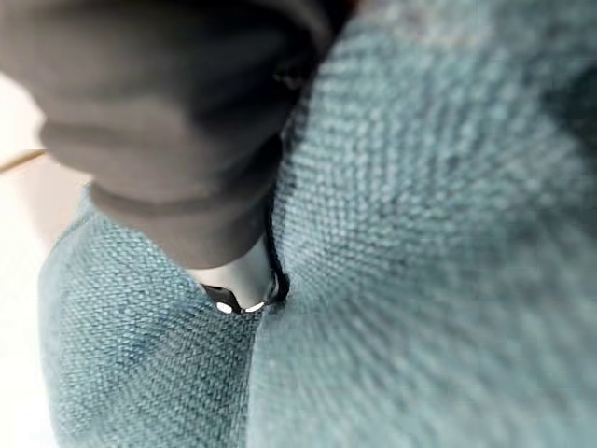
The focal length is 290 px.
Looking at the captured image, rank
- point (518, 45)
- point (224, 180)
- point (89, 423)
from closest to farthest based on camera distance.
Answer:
point (518, 45), point (224, 180), point (89, 423)

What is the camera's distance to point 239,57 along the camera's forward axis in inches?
1.84

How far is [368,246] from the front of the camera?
6.0cm

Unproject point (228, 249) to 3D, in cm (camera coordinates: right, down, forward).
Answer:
(-1.5, 0.3, 7.6)

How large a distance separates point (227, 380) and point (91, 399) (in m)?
0.045

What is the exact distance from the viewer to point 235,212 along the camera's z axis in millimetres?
68

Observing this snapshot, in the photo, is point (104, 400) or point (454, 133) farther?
point (104, 400)

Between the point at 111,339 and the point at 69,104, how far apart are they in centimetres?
7.2

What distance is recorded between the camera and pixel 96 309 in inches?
3.66

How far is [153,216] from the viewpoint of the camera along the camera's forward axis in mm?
66

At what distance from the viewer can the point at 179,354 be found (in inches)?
3.54

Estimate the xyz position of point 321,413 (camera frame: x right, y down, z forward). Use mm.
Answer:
(7, 37, 62)

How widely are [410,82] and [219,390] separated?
87mm

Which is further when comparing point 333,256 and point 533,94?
point 333,256

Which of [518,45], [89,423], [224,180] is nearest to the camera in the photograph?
[518,45]

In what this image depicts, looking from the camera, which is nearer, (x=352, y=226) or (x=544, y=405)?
(x=544, y=405)

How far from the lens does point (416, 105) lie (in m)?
0.049

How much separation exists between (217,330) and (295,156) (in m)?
0.056

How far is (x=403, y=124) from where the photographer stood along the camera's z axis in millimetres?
51

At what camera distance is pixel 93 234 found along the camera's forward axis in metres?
0.095

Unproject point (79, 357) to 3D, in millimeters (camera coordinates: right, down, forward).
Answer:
(-64, 37, 92)

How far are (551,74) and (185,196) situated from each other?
0.063 metres
